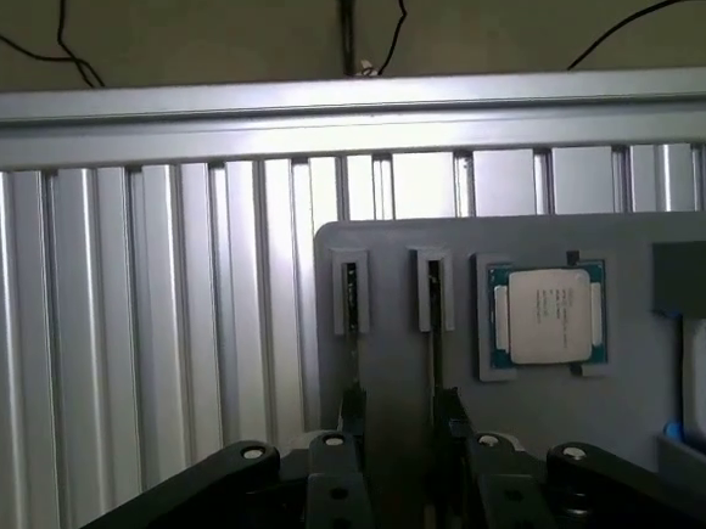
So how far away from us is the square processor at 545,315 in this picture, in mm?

about 212 mm

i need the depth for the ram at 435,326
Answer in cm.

about 20.6 cm

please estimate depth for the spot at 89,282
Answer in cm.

about 23.4 cm

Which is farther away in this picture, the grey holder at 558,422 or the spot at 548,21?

the spot at 548,21

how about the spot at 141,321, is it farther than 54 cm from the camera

no

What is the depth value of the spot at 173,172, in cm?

about 23.5 cm

